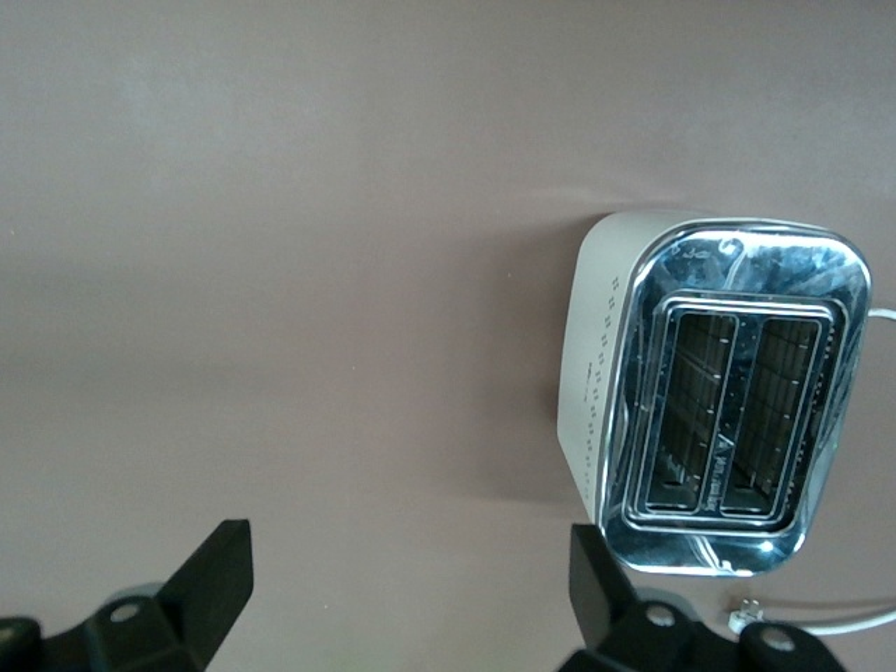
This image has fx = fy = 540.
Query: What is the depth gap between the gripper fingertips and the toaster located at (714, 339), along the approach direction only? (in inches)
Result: 7.7 inches
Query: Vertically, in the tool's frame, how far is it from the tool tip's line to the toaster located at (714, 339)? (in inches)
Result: 1.4 inches up
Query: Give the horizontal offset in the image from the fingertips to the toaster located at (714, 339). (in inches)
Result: 7.3 inches to the right
